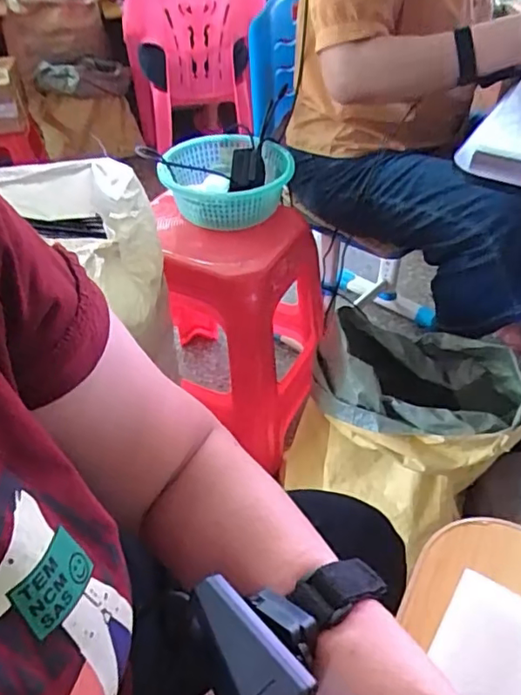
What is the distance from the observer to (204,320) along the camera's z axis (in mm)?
1448

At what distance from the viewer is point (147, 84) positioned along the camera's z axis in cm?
217.4

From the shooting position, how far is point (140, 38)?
1.944m

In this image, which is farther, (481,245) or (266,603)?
(481,245)

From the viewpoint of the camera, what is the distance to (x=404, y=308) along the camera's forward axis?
61.52 inches

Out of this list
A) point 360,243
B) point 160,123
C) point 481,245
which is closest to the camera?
point 481,245

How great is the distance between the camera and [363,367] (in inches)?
34.07

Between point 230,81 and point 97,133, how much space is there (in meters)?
0.567

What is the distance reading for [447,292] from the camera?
3.309ft

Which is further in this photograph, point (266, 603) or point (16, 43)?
point (16, 43)

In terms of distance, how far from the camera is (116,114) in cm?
222.1

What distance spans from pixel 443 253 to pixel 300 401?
0.378 metres

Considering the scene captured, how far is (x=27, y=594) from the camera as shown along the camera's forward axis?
19.4 centimetres

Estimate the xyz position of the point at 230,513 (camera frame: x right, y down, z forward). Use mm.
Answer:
(-17, 91, 307)

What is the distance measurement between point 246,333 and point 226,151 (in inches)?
14.54

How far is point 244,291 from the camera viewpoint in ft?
3.125

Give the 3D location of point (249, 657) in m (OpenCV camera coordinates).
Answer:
(-0.005, 0.131, 0.237)

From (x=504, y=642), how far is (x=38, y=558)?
0.232 m

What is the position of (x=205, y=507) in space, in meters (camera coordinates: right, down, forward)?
(-0.031, 0.089, 0.312)

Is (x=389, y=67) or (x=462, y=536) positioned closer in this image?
(x=462, y=536)

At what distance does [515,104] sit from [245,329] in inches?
22.11

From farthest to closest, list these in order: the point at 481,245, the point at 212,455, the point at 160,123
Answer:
the point at 160,123 → the point at 481,245 → the point at 212,455

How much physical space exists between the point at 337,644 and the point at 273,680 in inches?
1.44
